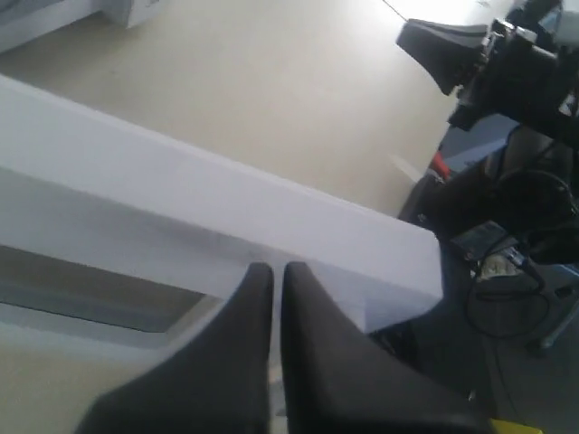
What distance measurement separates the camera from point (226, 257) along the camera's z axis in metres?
0.146

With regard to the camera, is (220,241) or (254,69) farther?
(254,69)

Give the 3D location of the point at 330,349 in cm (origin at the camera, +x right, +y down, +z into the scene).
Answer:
(0.7, 2.6, 7.5)

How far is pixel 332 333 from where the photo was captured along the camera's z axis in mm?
81

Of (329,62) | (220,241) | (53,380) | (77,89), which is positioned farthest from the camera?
(329,62)

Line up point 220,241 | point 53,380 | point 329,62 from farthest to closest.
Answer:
point 329,62
point 53,380
point 220,241

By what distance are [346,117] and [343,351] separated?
1.694 ft

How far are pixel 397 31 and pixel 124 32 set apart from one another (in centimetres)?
43.7

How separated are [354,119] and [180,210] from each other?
0.469 m

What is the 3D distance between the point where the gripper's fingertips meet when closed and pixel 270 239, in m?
0.029

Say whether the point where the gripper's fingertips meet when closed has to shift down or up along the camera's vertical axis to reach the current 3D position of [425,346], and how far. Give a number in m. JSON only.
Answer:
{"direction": "down", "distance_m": 0.132}

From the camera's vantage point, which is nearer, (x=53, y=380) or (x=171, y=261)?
(x=171, y=261)

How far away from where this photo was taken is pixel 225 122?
486 millimetres

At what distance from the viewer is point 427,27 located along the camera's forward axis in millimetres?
429

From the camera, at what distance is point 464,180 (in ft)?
1.547

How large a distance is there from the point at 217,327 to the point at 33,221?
0.084 m

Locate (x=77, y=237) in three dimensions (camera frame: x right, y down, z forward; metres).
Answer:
(-0.066, 0.013, 0.141)

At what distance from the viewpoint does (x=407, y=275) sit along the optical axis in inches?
6.30

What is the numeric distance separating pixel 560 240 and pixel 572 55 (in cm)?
16.9

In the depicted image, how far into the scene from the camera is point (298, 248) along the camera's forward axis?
0.475 ft

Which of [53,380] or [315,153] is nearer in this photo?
[53,380]

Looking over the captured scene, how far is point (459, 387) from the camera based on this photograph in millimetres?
476

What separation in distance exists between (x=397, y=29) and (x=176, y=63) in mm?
400

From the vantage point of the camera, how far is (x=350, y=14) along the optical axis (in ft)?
2.275

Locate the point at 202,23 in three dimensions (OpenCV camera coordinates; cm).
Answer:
(-10.5, -21.2, 54.8)

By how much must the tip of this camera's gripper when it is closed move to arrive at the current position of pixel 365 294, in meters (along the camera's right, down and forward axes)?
(0.026, 0.003, 0.042)

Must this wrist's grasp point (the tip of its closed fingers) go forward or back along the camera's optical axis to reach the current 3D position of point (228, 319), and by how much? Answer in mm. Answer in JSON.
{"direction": "back", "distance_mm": 32}
